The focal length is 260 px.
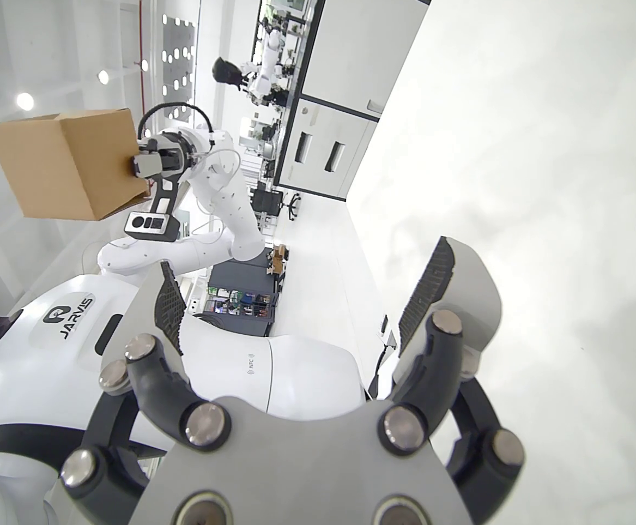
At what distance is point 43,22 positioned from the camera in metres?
3.23

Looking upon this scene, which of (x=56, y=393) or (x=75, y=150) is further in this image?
(x=56, y=393)

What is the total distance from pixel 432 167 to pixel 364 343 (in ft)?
5.34

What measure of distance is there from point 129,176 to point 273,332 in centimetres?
504.5

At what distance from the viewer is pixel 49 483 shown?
0.30m

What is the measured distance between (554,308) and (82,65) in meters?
7.00

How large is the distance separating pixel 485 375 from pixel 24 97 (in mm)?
6127

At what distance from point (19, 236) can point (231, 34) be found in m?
5.87

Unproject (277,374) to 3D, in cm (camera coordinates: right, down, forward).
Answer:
(-7.7, 20.0, 46.9)

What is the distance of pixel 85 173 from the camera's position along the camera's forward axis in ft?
0.63

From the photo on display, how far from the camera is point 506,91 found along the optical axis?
0.32 m

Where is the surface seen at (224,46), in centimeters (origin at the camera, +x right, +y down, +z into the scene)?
(-223.5, -509.2, 564.8)

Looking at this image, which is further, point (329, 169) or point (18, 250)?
point (18, 250)

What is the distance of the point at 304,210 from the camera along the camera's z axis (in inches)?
176.46

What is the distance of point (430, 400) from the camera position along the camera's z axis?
65mm

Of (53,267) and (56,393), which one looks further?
(53,267)

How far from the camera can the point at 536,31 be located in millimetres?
285

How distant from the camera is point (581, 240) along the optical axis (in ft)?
0.76

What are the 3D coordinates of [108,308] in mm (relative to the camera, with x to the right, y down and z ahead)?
(-330, 74, 390)

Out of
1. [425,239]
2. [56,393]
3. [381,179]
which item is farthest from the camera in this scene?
[381,179]

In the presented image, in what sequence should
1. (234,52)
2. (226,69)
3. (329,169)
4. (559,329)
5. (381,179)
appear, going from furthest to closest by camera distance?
(234,52) > (226,69) > (329,169) > (381,179) > (559,329)

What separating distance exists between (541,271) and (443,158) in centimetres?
24.5

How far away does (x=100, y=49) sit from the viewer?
437.9 centimetres
